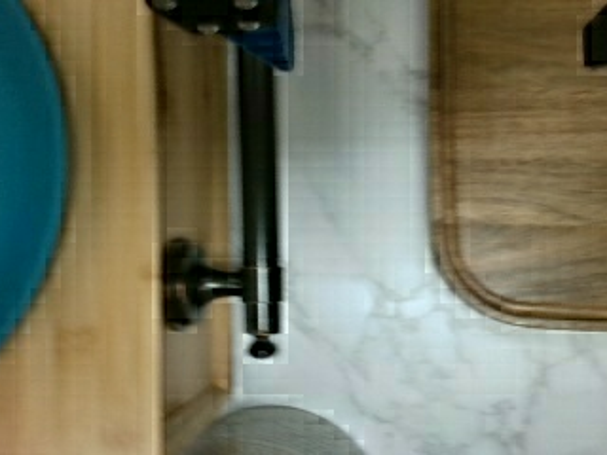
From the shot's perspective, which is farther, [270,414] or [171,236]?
[270,414]

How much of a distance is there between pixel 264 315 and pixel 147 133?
0.361 ft

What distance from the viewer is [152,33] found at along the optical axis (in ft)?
0.94

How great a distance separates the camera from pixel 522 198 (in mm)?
363

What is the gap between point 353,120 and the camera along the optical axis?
1.306 feet

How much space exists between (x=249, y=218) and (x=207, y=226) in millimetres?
70

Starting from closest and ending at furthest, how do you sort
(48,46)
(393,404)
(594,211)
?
(48,46) → (594,211) → (393,404)

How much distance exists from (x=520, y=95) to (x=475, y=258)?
10.7 centimetres

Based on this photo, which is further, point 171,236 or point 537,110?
point 537,110

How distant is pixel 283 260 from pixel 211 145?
0.09 metres

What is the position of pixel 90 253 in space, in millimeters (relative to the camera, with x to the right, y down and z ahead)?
(-102, 12, 284)

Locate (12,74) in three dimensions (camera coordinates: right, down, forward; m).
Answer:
(-0.138, -0.072, 0.281)

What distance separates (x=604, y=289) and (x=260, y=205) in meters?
0.22

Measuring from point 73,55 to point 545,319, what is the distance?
0.31 meters

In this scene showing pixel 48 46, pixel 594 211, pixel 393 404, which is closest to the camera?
pixel 48 46

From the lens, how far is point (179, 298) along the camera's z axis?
0.996 feet

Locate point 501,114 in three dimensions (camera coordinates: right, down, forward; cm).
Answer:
(12.6, -7.2, 36.8)

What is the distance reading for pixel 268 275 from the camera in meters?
0.31

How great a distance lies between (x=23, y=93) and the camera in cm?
27.8

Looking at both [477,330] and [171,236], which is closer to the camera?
[171,236]

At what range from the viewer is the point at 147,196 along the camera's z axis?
281 mm

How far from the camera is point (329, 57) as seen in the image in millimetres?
403

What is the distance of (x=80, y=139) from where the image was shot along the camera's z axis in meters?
0.29
